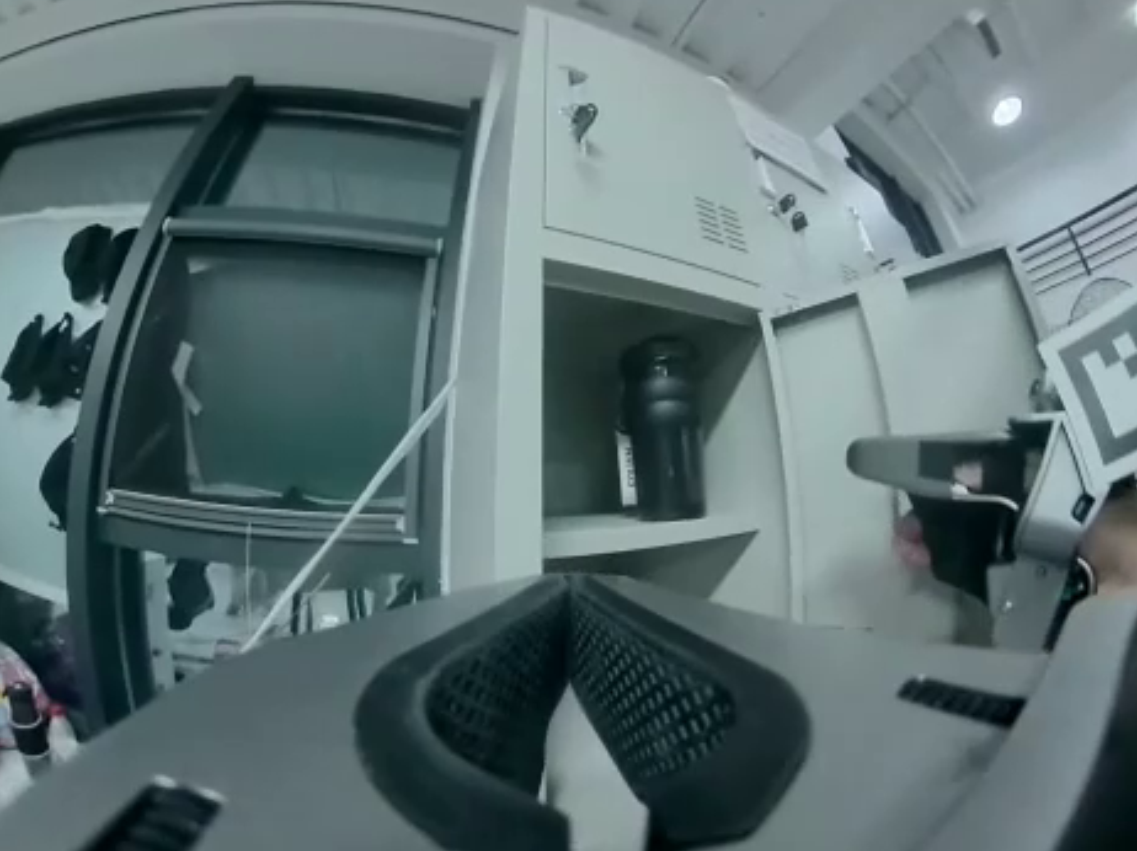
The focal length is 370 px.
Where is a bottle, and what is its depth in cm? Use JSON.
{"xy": [658, 429], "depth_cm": 37.4}
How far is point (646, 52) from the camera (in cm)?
47.2
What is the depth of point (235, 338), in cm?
90.4
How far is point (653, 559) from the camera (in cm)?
55.8
